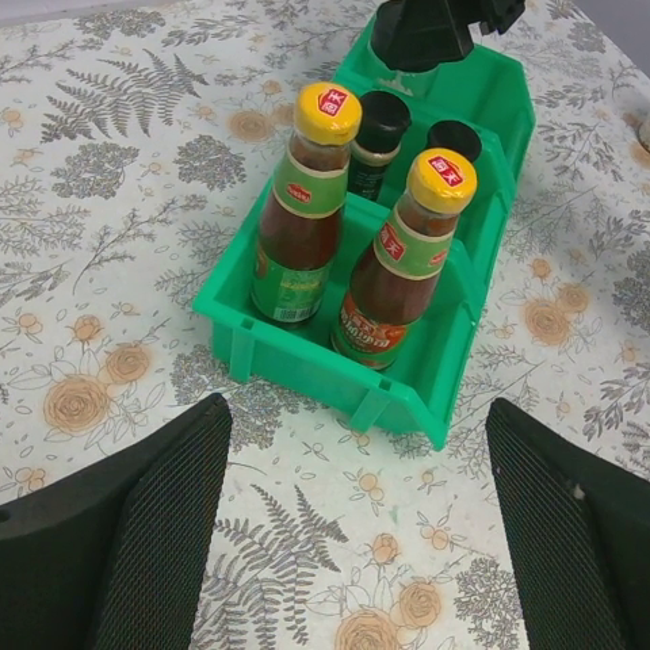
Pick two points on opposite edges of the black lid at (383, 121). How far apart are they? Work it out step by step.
Physical span ~ 4.4 cm
Edges: (380, 153), (387, 92)
Span in the image = sqrt((387 - 380)**2 + (153 - 92)**2) = 61 px
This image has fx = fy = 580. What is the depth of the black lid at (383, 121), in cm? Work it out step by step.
Distance from the camera = focal length * physical span / span in the image = 580 * 4.4 / 61 = 41.8 cm
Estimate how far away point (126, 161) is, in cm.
47.5
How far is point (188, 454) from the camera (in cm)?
11.3
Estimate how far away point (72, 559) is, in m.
0.069
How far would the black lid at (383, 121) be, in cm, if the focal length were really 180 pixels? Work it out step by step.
Distance from the camera = focal length * physical span / span in the image = 180 * 4.4 / 61 = 13.0 cm
